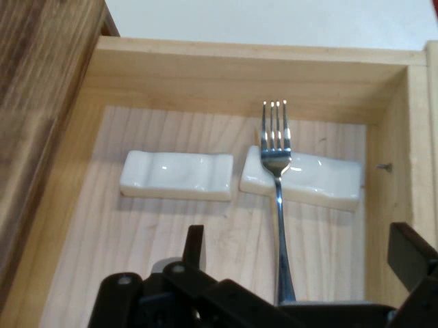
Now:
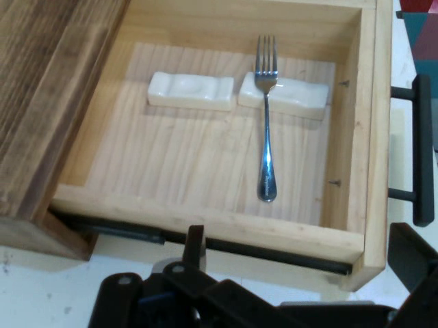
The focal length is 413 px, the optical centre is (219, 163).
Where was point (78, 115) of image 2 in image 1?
[8, 262]
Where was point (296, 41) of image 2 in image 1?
[313, 103]
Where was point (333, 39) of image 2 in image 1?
[363, 101]
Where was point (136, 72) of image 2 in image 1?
[106, 148]
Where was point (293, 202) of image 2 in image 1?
out of view
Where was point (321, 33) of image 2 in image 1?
[347, 94]
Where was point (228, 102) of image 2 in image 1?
[227, 192]
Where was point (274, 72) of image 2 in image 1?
[286, 149]
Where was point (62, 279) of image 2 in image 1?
out of view
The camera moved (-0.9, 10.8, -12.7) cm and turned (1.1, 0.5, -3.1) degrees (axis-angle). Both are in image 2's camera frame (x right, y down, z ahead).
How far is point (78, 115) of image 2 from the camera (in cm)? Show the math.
Match in image 1: (8, 262)
Lens distortion: small
Without the rotation = (8, 262) rotated by (-1.1, -0.5, 3.1) degrees = (-3, 259)
Disparity in y = 259 − 115 = 144 px
Pixels from centre = 259 − 163 = 96 px
Depth = (focal length × move down − pixels from centre × move ahead) / disparity = (413 × 10.8 − 96 × (-12.7)) / 144 = (4460.4 − (-1219.2)) / 144 = 5679.6 / 144 = 39.4 cm
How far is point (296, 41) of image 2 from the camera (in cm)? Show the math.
Match in image 1: (313, 103)
Lens distortion: small
Without the rotation = (313, 103) rotated by (-1.1, -0.5, 3.1) degrees = (312, 116)
Disparity in y = 116 − 41 = 75 px
Pixels from centre = 116 − 163 = -47 px
Depth = (focal length × move down − pixels from centre × move ahead) / disparity = (413 × 10.8 − (-47) × (-12.7)) / 75 = (4460.4 − 596.9) / 75 = 3863.5 / 75 = 51.5 cm
